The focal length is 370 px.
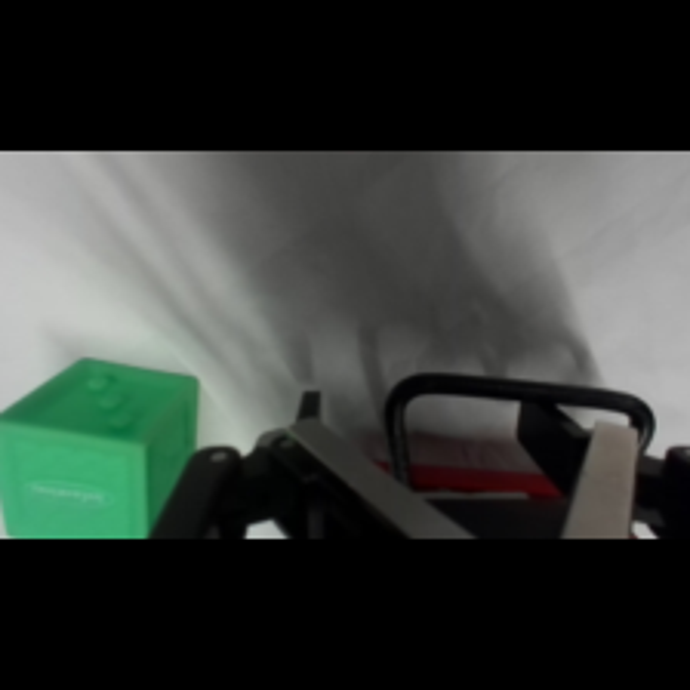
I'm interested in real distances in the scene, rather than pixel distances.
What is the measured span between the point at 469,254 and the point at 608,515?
104mm

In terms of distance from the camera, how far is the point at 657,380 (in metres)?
0.167

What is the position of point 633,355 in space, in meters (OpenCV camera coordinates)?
(0.125, 0.003, 0.163)

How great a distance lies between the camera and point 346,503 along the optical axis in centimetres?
8.6

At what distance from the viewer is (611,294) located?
0.154 meters

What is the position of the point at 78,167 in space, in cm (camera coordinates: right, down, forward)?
(-10.3, -7.0, 14.3)

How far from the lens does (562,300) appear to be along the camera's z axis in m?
0.155

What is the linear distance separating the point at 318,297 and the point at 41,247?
0.116 m

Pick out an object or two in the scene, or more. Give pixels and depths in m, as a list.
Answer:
- green block (100,448): 0.131 m
- black loop handle (509,395): 0.139 m

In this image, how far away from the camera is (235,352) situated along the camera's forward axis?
0.551 ft

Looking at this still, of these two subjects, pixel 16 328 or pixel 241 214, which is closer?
pixel 241 214

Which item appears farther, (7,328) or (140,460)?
(7,328)

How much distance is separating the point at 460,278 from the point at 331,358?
6.5 centimetres

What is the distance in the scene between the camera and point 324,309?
160 mm

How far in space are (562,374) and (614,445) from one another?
0.238 feet

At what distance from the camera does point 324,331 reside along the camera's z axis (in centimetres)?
16.3

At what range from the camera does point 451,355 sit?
0.542 feet
